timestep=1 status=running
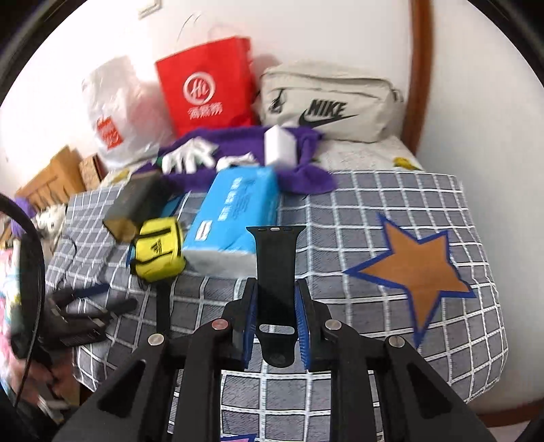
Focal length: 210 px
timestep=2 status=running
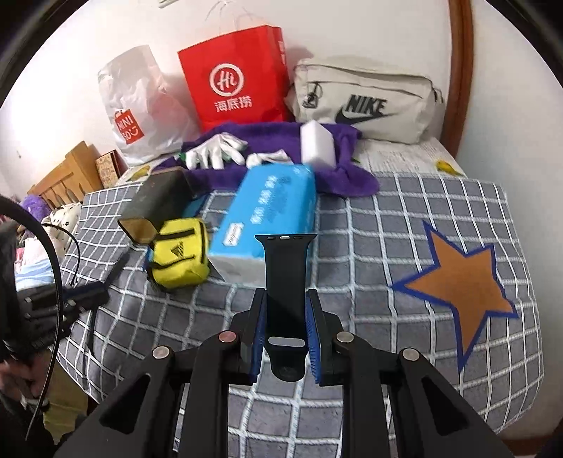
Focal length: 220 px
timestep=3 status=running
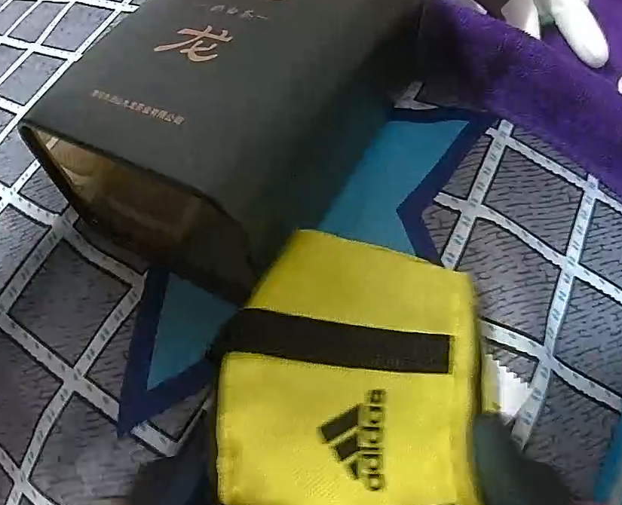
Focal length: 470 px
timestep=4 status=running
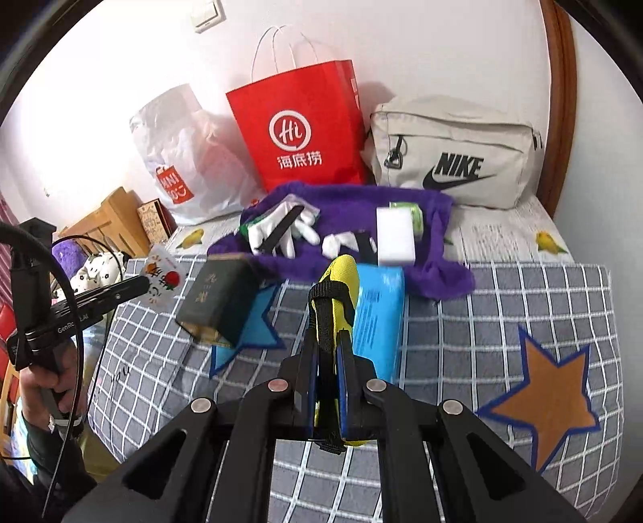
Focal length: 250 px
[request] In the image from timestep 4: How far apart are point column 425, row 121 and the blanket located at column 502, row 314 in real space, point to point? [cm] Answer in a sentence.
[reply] A straight line from point column 425, row 121 to the blanket located at column 502, row 314 would be 33.6 centimetres long.
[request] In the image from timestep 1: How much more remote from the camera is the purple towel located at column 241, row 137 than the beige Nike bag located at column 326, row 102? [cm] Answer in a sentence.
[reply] With the beige Nike bag located at column 326, row 102 set to zero depth, the purple towel located at column 241, row 137 sits at 7.1 centimetres.
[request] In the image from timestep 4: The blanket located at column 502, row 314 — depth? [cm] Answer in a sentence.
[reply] Seen from the camera, the blanket located at column 502, row 314 lies at a depth of 25.1 centimetres.
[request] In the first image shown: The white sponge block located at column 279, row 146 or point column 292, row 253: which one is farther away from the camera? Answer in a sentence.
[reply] As for the white sponge block located at column 279, row 146 and point column 292, row 253, the farther away is the white sponge block located at column 279, row 146.
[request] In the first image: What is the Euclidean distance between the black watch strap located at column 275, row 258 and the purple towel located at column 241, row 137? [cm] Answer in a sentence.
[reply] The direct distance between the black watch strap located at column 275, row 258 and the purple towel located at column 241, row 137 works out to 45.0 centimetres.
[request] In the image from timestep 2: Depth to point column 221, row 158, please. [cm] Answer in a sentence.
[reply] The z-distance from the camera to point column 221, row 158 is 39.2 centimetres.
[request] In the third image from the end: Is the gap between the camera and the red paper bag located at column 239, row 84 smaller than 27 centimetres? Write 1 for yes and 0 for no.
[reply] 0
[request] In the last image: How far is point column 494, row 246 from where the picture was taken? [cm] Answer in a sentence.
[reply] Along the camera's viewing axis, point column 494, row 246 is 33.0 centimetres out.
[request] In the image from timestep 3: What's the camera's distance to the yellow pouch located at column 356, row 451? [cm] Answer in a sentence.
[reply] The yellow pouch located at column 356, row 451 appears at a camera distance of 9.7 centimetres.
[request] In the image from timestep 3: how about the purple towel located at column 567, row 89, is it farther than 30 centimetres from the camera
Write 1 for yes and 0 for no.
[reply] 0
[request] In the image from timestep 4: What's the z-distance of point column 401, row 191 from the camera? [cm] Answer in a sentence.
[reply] The estimated depth of point column 401, row 191 from the camera is 41.7 centimetres.
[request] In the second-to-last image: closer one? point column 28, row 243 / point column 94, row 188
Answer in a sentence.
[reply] Of point column 28, row 243 and point column 94, row 188, the camera is closer to point column 94, row 188.
